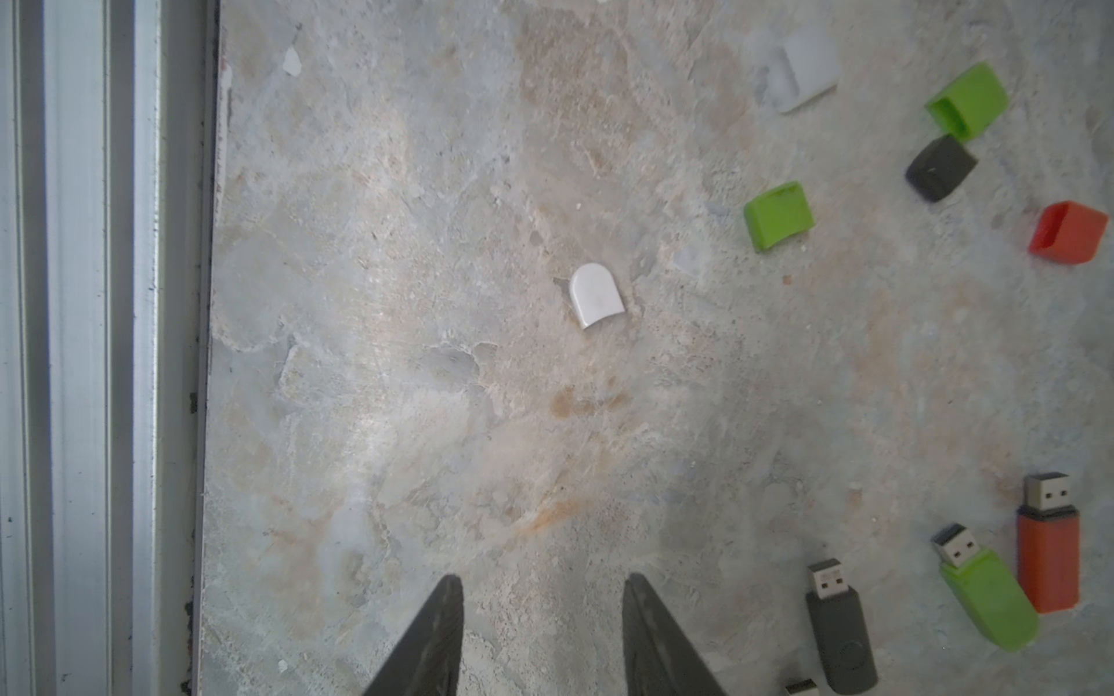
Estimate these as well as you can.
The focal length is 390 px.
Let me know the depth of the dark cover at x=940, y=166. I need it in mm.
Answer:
142 millimetres.
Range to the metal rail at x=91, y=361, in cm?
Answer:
14.6 centimetres.
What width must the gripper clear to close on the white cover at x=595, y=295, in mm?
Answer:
18 millimetres.
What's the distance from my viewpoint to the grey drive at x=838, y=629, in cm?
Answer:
15.9 centimetres.
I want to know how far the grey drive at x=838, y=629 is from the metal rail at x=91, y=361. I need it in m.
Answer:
0.307 metres.
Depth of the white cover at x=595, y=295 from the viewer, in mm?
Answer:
146 millimetres.
